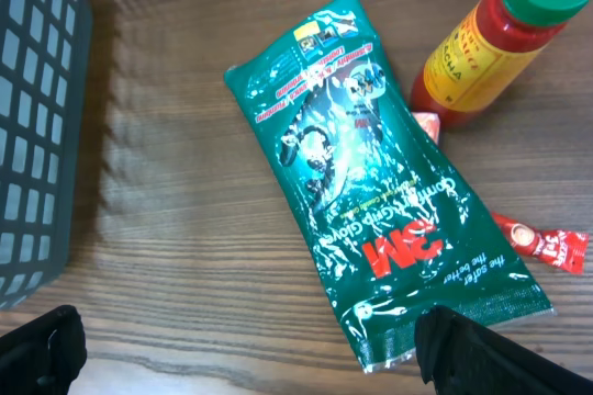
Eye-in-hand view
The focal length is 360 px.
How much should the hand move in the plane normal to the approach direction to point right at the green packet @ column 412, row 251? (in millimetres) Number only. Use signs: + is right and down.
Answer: (120, 84)
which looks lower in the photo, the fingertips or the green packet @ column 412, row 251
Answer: the fingertips
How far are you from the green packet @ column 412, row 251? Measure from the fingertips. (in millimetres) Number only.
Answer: 214
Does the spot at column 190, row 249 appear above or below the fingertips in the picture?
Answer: above
